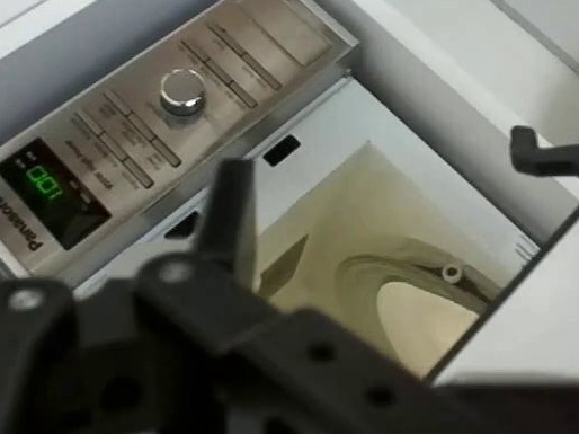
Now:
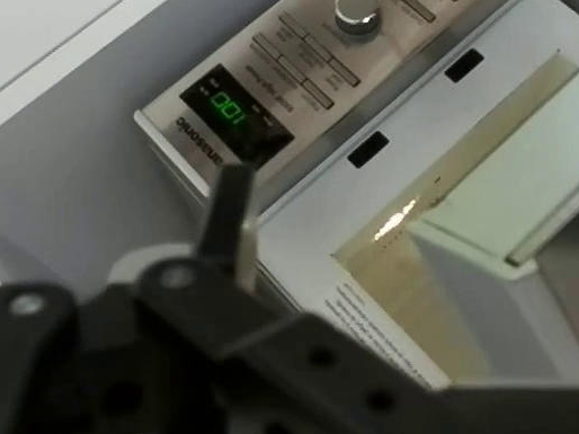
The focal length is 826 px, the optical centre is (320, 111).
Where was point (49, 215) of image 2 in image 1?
out of view
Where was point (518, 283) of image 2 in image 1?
hidden
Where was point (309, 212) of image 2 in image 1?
hidden
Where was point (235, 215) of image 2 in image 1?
on the gripper
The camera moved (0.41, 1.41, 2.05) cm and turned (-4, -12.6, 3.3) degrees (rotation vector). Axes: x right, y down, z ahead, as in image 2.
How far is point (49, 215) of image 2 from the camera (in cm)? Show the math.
Match in image 1: out of view, so can't triangulate
Depth: about 53.1 cm
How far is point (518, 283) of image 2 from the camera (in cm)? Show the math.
Match in image 1: hidden, so can't triangulate
Depth: about 13.5 cm
